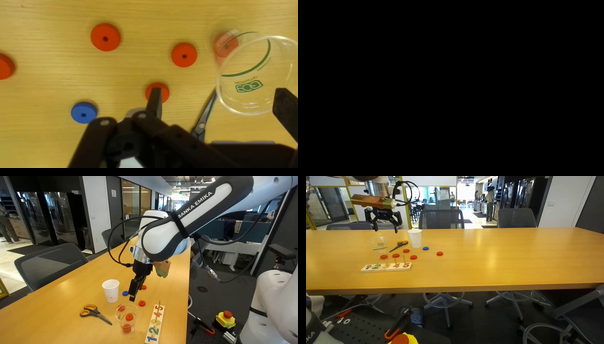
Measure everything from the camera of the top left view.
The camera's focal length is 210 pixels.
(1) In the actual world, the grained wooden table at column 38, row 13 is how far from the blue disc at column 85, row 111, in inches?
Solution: 6 in
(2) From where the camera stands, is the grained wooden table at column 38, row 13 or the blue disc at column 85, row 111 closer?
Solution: the grained wooden table
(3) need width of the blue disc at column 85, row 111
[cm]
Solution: 4 cm
